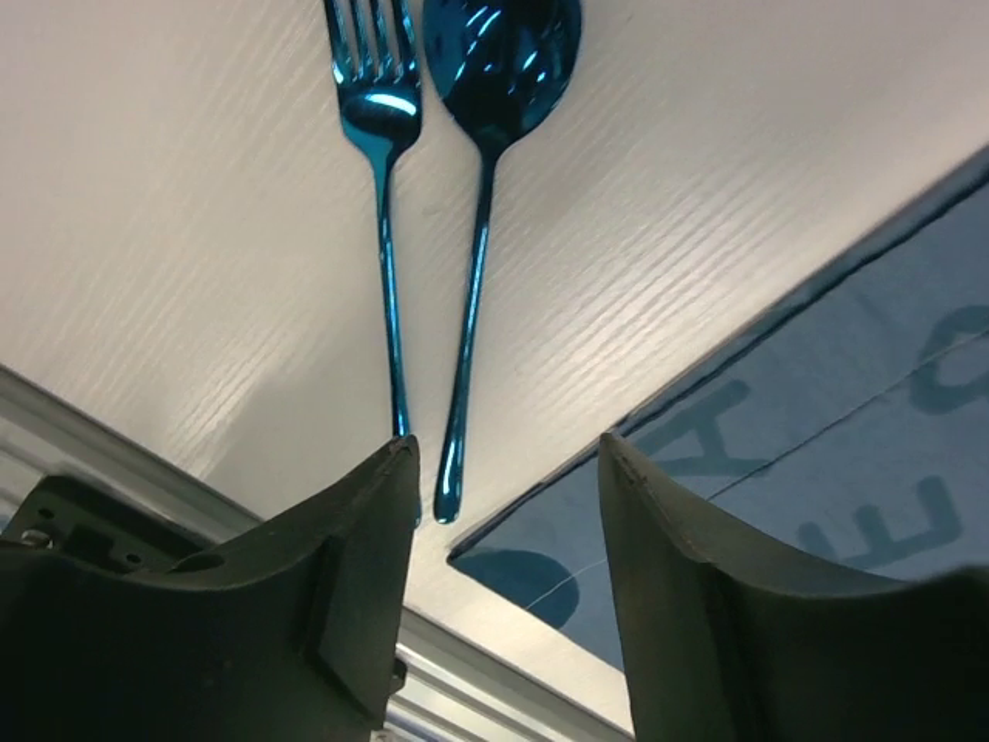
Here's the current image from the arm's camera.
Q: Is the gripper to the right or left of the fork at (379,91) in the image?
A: right
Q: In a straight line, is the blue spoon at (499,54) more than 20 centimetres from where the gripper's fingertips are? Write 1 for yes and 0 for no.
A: 0
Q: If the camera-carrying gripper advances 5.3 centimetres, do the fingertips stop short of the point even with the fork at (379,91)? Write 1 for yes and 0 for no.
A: 1
